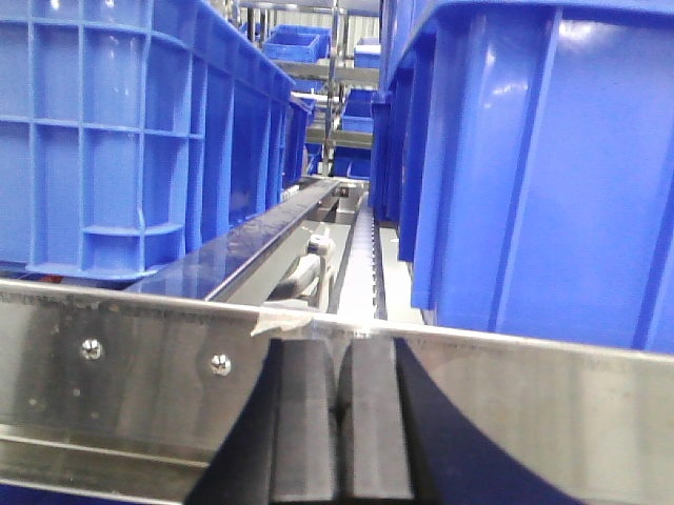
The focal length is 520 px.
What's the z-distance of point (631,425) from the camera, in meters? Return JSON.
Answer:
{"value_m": 0.209}
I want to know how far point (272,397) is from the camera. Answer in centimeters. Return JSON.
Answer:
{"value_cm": 8.8}
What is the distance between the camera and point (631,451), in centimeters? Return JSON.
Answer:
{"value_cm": 20.8}
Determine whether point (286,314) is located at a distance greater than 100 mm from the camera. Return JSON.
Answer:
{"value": true}
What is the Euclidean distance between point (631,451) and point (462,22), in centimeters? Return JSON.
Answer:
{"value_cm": 19.1}
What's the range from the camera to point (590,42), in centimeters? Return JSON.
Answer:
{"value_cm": 20.8}
